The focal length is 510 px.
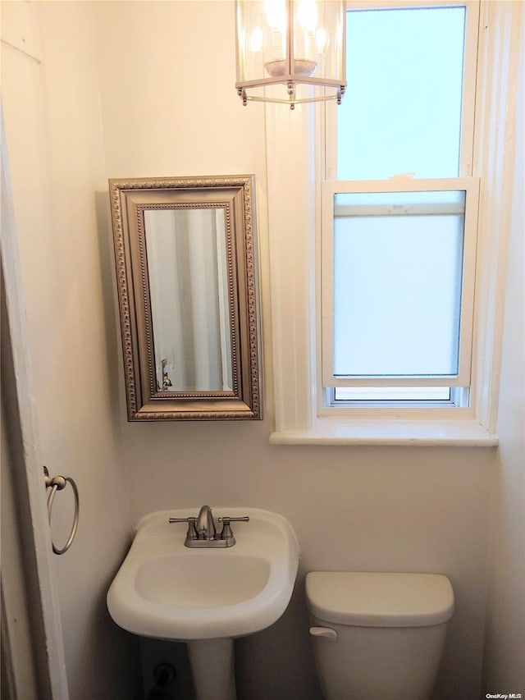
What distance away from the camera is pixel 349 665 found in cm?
132

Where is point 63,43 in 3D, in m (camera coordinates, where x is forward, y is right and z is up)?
(1.10, -0.43, 0.66)

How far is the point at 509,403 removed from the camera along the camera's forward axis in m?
1.26

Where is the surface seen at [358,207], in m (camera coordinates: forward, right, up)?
(1.43, 0.27, 0.40)

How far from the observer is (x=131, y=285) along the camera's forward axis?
127 cm

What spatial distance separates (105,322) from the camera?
1316 mm

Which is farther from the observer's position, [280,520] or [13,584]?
[280,520]

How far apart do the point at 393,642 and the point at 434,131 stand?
137cm

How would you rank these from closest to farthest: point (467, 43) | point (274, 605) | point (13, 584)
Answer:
point (13, 584)
point (274, 605)
point (467, 43)

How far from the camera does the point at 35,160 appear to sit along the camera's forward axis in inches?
38.5

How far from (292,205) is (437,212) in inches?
16.9

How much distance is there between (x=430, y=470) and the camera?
1.40 metres

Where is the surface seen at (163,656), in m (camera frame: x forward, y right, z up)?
(1.57, -0.31, -0.95)

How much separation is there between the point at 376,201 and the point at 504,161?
327 millimetres

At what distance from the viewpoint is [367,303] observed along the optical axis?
1.48m

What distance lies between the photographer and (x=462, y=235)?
56.0 inches

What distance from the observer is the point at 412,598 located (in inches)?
52.6

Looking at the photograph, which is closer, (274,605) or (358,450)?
(274,605)

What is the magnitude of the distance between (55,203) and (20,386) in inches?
21.2

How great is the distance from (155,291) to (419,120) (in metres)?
0.87

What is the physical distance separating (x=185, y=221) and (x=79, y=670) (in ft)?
3.57

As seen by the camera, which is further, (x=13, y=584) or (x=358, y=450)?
(x=358, y=450)

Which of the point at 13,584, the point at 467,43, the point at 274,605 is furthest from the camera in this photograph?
the point at 467,43
